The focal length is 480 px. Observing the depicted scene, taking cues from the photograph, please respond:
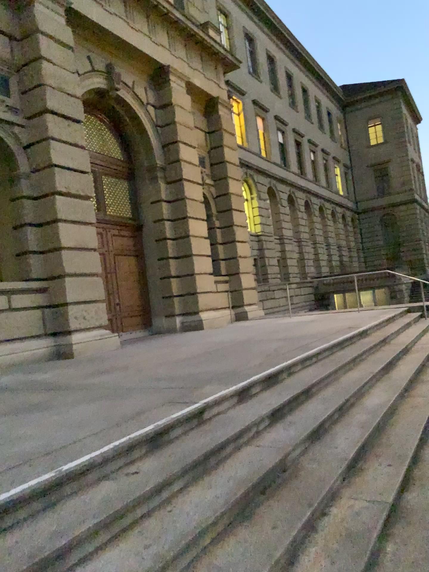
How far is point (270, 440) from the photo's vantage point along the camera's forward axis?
10.8 feet

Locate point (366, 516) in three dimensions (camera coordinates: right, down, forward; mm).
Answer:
(854, 1319, 2656)

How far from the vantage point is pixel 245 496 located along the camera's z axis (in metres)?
2.68

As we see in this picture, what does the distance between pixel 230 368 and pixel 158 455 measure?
198 centimetres

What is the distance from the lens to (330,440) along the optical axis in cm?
358

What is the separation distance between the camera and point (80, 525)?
79.9 inches

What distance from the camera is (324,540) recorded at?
96.3 inches

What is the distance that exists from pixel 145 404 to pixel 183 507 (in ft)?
4.41

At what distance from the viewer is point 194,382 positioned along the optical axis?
4281 millimetres

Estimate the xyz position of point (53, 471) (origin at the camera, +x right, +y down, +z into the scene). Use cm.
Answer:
(-77, 93, 231)

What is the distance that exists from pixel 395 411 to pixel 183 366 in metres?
2.15

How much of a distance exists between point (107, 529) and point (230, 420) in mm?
1438

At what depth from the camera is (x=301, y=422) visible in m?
3.69

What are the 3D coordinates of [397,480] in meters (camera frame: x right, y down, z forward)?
(1.24, 1.35, 3.21)

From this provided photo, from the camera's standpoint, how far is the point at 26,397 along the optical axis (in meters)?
4.34

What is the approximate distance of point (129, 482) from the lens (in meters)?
2.43
